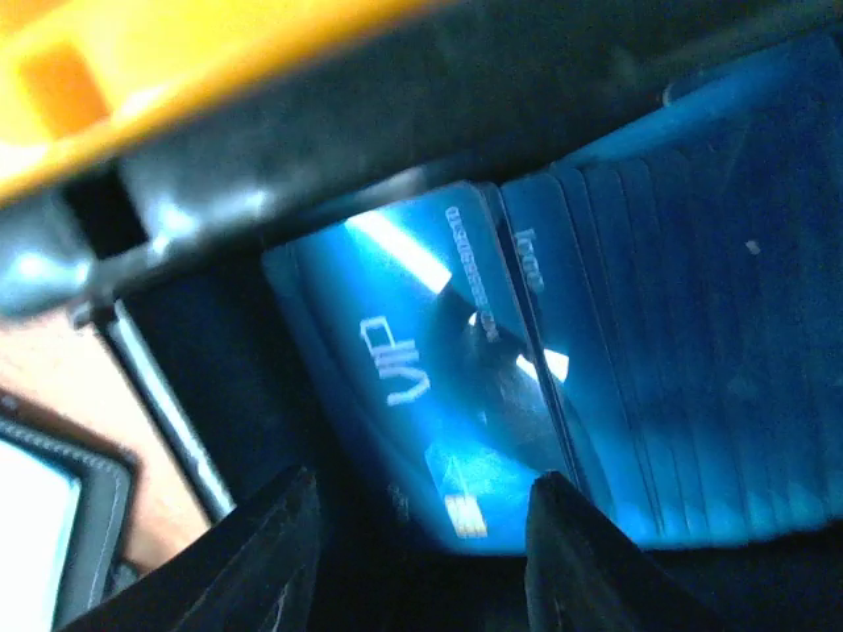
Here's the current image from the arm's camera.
Input: What's the planar correction from the current tool axis to the blue VIP card located at 536,207? In m, please. Leave out the unit. Count left and up as positive.
Output: [-0.020, 0.046]
Input: depth of the blue VIP card located at 536,207
In m, please. Leave out the unit.
Output: 0.098
